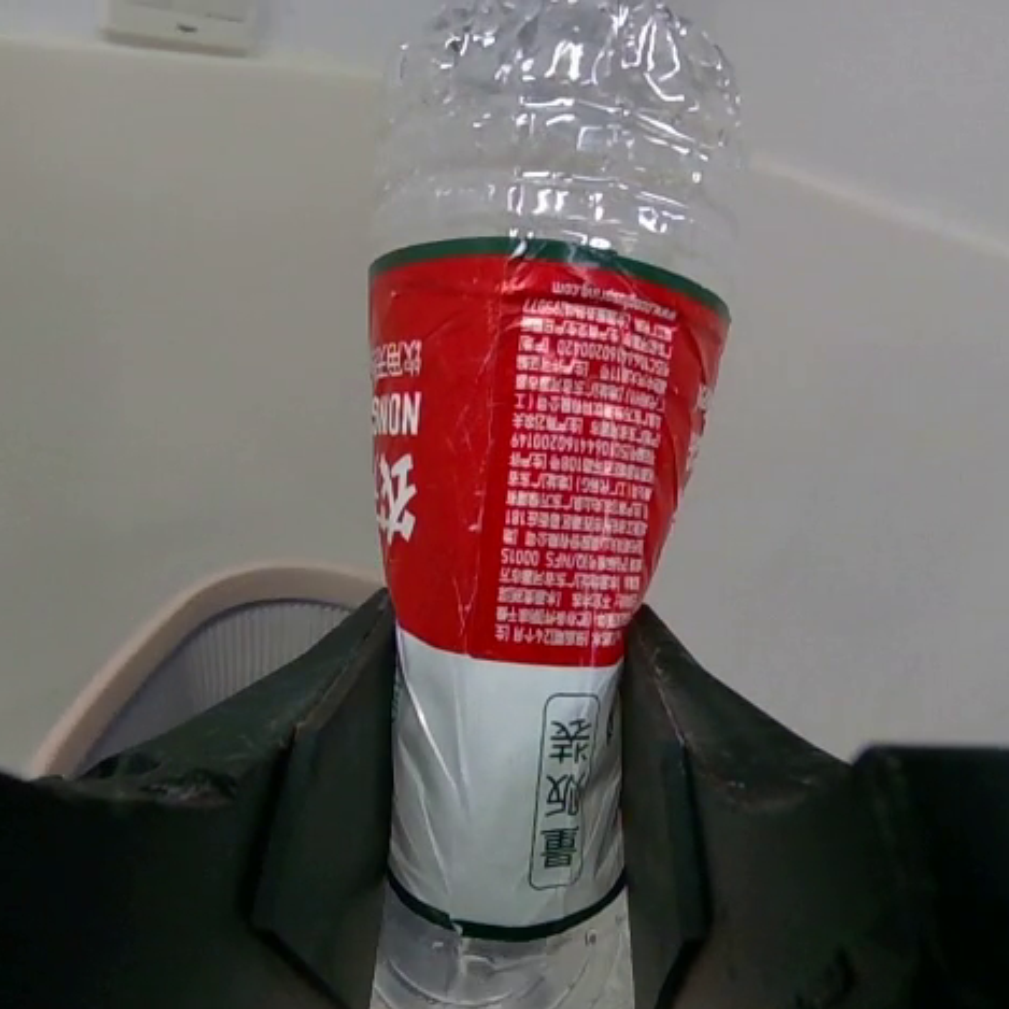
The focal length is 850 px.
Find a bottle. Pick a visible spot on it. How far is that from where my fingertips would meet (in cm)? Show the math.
Where the fingertips would meet: at (511, 619), depth ≈ 14.9 cm
Bottle: at (558, 151), depth ≈ 11.2 cm
Ahead = object depth − fingertip depth = 11.2 − 14.9 = -3.7 cm
Right of the fingertips ≈ 0.8 cm
Down from the fingertips ≈ -6.6 cm
Total distance = √(ahead² + right² + down²) = √((-3.7)² + 0.8² + (-6.6)²) = 7.6 cm
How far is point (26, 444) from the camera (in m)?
0.466
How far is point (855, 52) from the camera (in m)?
0.567
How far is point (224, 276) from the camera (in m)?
0.510
